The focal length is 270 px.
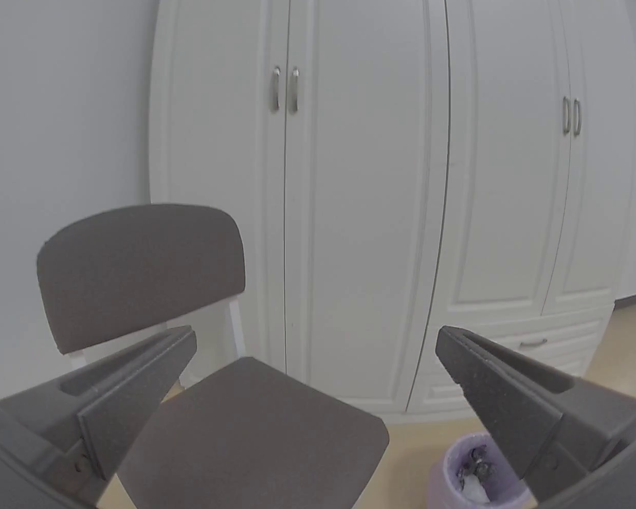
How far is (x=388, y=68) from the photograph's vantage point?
515 mm

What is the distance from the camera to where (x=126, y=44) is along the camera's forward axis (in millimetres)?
602

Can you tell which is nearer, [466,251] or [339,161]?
[339,161]

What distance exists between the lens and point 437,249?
0.657m

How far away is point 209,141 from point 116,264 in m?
0.397

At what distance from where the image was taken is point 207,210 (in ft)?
1.621

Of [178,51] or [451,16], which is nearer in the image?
[451,16]

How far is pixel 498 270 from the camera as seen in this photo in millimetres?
667

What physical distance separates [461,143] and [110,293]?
77.5 centimetres

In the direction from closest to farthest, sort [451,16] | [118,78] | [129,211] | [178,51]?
[129,211] → [451,16] → [178,51] → [118,78]

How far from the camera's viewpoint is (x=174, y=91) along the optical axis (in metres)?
0.565

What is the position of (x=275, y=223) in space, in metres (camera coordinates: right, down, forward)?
(-0.106, -0.076, 0.665)

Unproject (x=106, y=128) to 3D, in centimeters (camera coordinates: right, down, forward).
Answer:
(-67.8, -36.7, 63.8)

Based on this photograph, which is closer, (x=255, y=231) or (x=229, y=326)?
(x=229, y=326)

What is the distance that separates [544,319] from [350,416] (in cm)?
70.6

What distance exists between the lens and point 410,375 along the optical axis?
0.798 meters

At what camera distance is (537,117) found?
517mm

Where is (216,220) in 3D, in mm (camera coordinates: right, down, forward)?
(-203, -64, 512)

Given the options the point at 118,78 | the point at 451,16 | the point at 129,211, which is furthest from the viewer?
the point at 118,78

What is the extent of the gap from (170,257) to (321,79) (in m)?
0.504

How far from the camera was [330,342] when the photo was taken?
773 millimetres

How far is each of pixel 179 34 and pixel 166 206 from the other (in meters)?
0.516

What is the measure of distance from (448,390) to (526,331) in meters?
0.316
